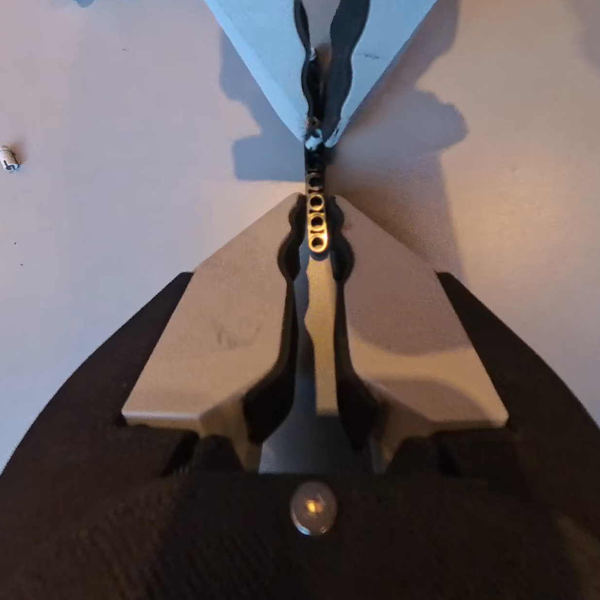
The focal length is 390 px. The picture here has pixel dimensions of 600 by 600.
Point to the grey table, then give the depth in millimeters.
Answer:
(55, 224), 160 millimeters

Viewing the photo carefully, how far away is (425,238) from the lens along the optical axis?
14.5 centimetres

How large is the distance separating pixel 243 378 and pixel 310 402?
7.6cm

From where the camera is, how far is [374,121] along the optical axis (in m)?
0.15

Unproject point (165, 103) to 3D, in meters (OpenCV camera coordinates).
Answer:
(-0.058, -0.086, 0.159)

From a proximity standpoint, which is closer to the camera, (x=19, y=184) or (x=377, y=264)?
(x=377, y=264)

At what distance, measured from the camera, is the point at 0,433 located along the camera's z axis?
0.510 feet

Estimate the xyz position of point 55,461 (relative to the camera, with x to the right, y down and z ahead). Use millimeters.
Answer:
(-36, 23, 65)

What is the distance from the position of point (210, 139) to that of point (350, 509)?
0.15 m

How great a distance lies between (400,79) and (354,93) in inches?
2.33

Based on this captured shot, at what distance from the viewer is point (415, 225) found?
0.479ft

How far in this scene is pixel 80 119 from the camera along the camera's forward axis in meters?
0.16

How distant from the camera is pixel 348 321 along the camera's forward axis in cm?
8.4

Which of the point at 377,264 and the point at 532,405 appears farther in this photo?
the point at 377,264

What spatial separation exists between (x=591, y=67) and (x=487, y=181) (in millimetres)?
68

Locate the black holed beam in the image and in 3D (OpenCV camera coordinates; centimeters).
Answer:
(316, 221), at (0.6, -2.9, 13.7)

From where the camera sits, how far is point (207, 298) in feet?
0.29

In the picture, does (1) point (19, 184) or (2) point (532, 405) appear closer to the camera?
(2) point (532, 405)

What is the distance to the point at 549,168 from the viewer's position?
0.14m
